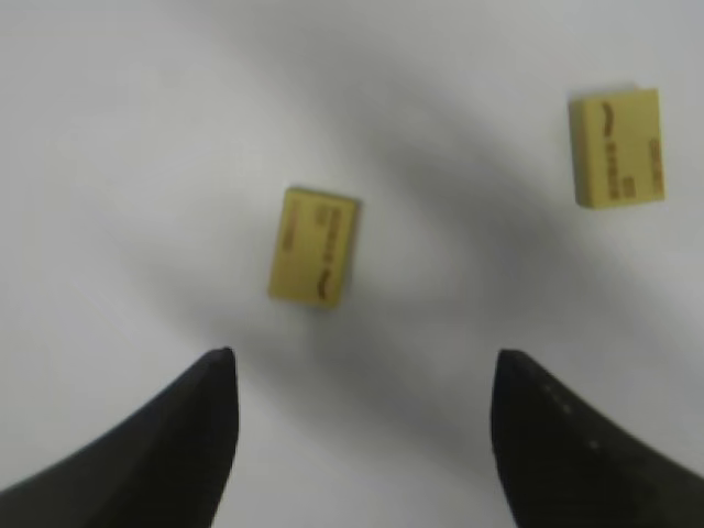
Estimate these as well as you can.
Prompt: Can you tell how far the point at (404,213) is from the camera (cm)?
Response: The camera sees the point at (404,213) at a depth of 17.0 centimetres.

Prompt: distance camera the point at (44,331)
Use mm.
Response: The camera sees the point at (44,331) at a depth of 176 millimetres.

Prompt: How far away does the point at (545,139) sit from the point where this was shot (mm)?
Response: The distance between the lens and the point at (545,139) is 167 millimetres.

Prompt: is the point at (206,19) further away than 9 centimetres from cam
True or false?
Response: true

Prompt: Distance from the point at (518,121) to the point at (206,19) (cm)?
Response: The real-world distance between the point at (206,19) and the point at (518,121) is approximately 9.8 centimetres.

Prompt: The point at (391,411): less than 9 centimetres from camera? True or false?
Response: false

